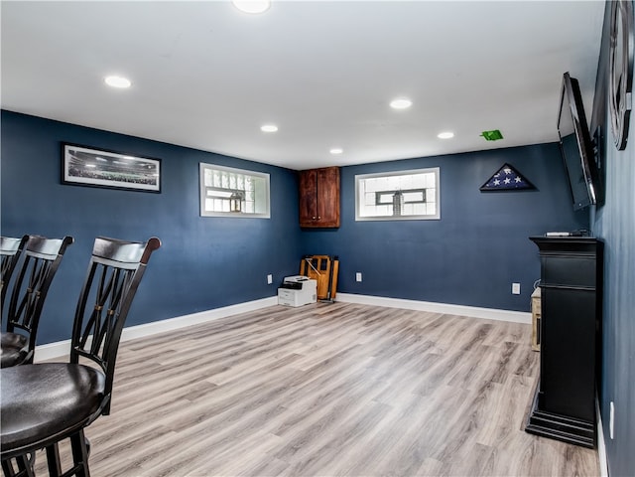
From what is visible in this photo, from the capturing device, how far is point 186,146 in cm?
460

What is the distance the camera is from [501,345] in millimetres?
3736

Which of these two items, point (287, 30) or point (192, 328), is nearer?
point (287, 30)

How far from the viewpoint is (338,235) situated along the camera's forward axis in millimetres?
6168

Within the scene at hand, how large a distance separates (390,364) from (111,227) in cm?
307

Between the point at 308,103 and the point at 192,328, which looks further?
the point at 192,328

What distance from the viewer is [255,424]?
87.8 inches

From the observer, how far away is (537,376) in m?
2.92

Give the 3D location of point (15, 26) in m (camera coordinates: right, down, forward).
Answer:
(-1.52, -1.07, 1.90)

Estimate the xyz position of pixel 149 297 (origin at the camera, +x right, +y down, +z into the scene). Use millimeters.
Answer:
(-1872, 657, 4211)

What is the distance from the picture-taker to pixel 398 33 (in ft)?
6.57

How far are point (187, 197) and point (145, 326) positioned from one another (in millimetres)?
1573

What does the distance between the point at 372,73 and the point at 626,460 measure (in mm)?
2289

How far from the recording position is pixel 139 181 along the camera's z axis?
414 centimetres

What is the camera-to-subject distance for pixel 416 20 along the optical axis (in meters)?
1.88

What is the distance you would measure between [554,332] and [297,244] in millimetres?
4607

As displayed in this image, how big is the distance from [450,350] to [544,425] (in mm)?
1469

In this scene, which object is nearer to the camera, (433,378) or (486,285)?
(433,378)

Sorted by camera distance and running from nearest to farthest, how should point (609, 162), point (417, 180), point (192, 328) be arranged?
point (609, 162) < point (192, 328) < point (417, 180)

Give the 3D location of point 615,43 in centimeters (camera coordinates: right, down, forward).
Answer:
(99, -64, 125)

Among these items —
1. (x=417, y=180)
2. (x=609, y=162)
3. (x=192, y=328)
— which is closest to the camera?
(x=609, y=162)

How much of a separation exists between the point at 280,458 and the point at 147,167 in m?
3.44

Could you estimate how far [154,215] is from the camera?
169 inches
